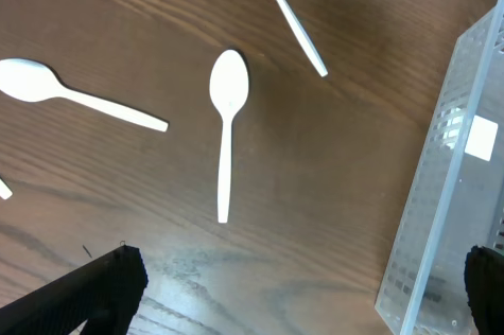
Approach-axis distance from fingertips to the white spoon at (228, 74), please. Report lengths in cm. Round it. 27cm.
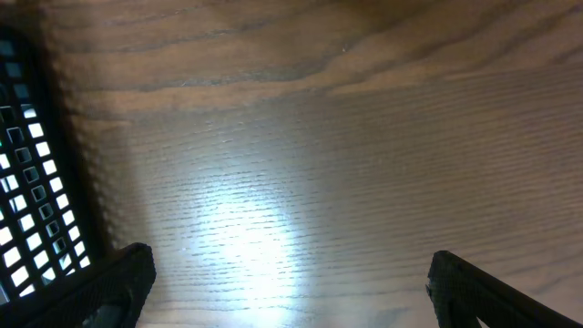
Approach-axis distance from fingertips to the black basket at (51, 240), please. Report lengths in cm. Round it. 7cm.
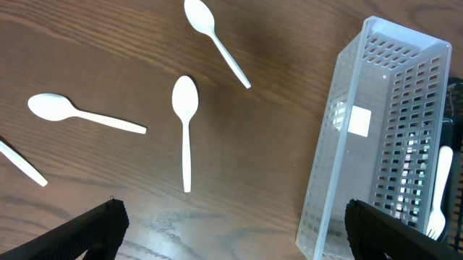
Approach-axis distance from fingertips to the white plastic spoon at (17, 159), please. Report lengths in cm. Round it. 19cm.
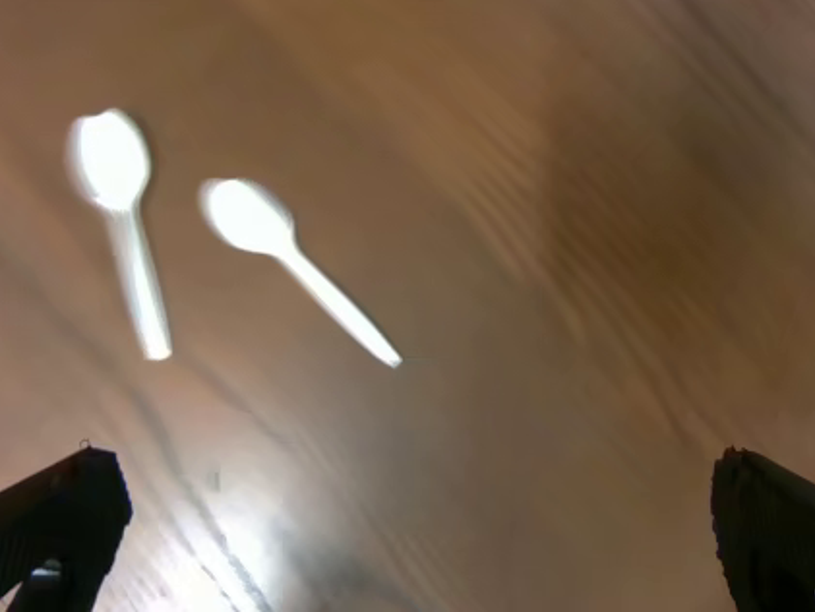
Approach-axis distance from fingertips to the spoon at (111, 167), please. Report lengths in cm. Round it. 34cm.
